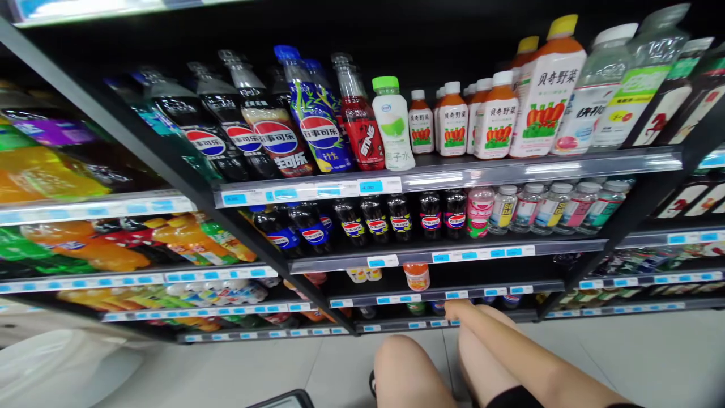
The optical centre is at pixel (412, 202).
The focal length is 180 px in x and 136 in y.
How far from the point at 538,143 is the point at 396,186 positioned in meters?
0.284

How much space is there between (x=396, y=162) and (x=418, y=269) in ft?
1.503

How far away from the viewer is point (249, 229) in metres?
0.411

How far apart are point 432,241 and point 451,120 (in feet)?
1.357

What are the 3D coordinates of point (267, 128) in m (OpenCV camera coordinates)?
(-0.233, -0.157, 0.289)

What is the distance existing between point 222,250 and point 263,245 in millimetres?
157

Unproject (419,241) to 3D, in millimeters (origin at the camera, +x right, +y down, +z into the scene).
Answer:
(19, 157, 534)

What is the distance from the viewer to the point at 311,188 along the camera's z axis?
0.333 meters

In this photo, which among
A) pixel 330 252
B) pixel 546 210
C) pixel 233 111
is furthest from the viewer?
pixel 330 252

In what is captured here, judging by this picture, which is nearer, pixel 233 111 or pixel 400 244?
pixel 233 111

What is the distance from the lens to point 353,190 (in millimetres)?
331

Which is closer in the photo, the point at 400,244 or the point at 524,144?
the point at 524,144

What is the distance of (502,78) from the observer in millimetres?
300

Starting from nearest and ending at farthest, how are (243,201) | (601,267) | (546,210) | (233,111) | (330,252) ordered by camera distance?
(233,111) < (243,201) < (546,210) < (330,252) < (601,267)

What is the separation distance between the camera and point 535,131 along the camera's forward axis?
0.321m

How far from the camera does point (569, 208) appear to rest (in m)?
0.462

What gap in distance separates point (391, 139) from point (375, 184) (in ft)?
0.360

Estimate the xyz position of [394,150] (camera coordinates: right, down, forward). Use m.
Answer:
(-0.034, -0.123, 0.327)

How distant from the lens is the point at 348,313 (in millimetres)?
848

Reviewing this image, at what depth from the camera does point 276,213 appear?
45.4 cm

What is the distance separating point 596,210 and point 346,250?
687 mm

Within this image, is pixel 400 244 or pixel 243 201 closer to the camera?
pixel 243 201

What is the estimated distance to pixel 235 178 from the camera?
1.172 ft
